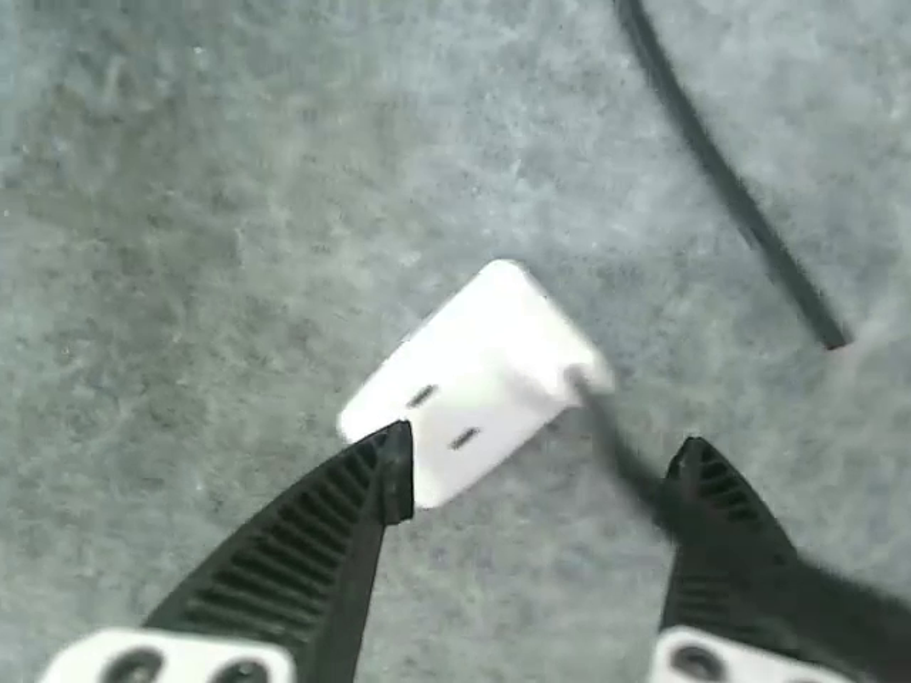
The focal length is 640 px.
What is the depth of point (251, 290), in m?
0.144
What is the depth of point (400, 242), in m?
0.141
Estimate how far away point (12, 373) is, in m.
0.149
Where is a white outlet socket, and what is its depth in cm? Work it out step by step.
Position in the image: (477, 370)
Edges: (414, 330), (518, 447)
Apparent size = sqrt((518 - 414)**2 + (447 - 330)**2) = 157 px
Actual size ~ 3.6 cm
Depth = focal length * actual size / apparent size = 640 * 3.6 / 157 = 14.7 cm
